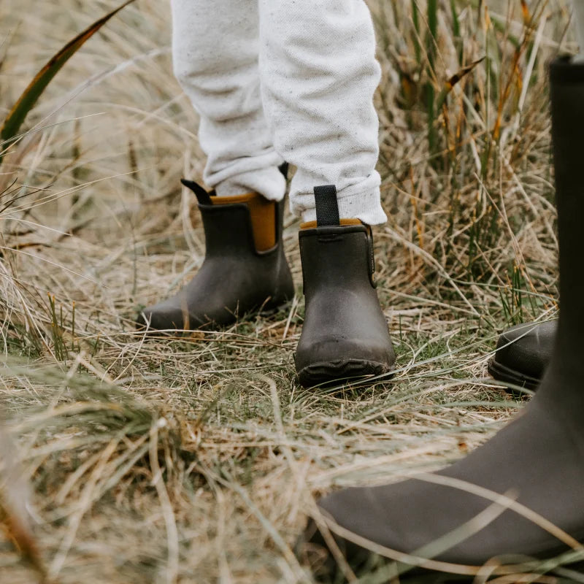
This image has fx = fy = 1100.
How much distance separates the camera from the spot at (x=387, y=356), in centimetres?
113.0 cm or so.
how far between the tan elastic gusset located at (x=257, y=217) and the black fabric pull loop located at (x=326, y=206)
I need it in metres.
About 0.230 m, straight-line.
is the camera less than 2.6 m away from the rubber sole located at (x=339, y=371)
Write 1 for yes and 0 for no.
1
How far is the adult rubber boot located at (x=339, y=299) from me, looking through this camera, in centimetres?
It's 116.3 cm away.
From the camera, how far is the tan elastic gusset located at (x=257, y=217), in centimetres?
137.1 cm from the camera.
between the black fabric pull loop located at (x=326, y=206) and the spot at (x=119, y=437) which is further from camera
I think the black fabric pull loop located at (x=326, y=206).
